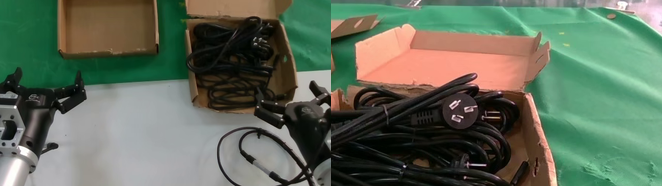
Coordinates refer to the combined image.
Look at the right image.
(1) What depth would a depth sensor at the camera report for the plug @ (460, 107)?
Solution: 0.300 meters.
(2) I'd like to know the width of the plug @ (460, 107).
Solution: 0.037 meters.
